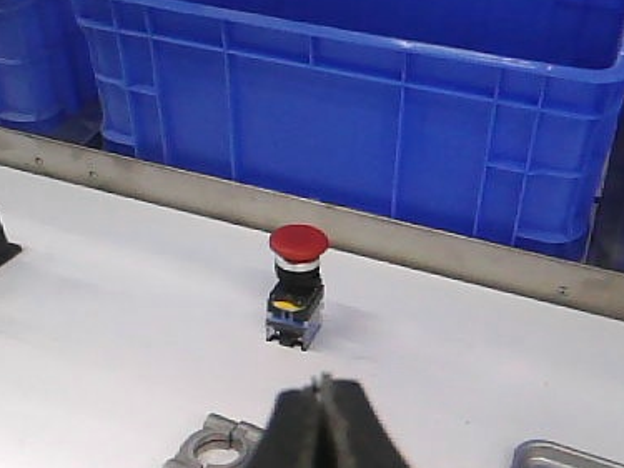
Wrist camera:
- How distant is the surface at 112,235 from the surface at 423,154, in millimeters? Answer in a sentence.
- The surface at 112,235 lies at a distance from the surface at 423,154 of about 256 mm.
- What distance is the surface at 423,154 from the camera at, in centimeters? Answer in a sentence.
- The surface at 423,154 is at a depth of 59.3 cm.
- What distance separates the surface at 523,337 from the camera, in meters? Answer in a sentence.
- The range from the camera to the surface at 523,337 is 0.567 m.
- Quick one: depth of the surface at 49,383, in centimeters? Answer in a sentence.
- The surface at 49,383 appears at a camera distance of 50.4 cm.
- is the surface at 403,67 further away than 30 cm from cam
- Yes
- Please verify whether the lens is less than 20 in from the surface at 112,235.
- No
